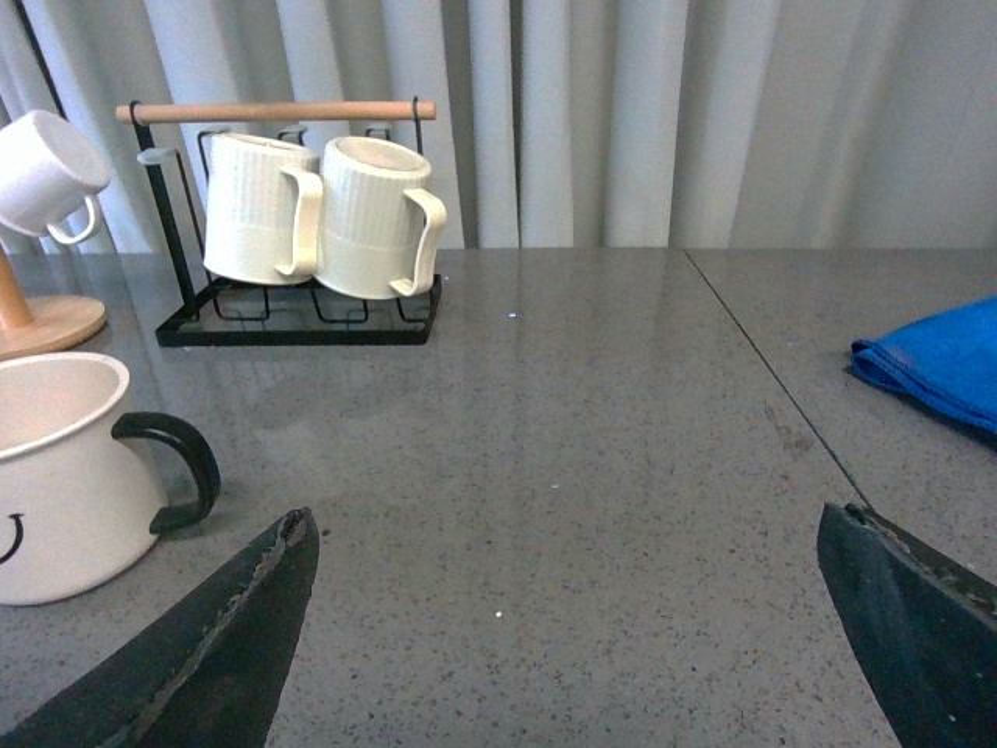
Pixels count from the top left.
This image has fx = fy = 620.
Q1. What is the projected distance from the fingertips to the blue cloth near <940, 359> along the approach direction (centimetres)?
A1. Looks like 30.6 centimetres.

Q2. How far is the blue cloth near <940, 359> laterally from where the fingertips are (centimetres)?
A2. Close to 30.0 centimetres right.

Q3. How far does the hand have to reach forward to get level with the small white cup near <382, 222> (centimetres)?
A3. 35.7 centimetres or so.

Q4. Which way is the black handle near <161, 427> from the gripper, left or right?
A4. I'm going with left.

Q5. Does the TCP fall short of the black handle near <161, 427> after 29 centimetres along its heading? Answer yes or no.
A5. no

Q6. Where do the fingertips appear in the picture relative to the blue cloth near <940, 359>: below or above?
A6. In the picture, the fingertips are below the blue cloth near <940, 359>.

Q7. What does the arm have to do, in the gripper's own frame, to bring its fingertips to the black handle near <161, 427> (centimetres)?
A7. It's 16.2 centimetres left, 8.8 centimetres down and 15.5 centimetres forward in the gripper's frame.

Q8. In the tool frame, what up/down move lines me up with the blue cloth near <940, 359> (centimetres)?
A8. The up/down offset of the blue cloth near <940, 359> from the tool axis, in the tool frame, is 13.2 centimetres down.

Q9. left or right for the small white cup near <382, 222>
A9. Left, I think.

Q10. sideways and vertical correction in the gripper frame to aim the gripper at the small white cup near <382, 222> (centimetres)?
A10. It's 9.1 centimetres left and 5.1 centimetres down.

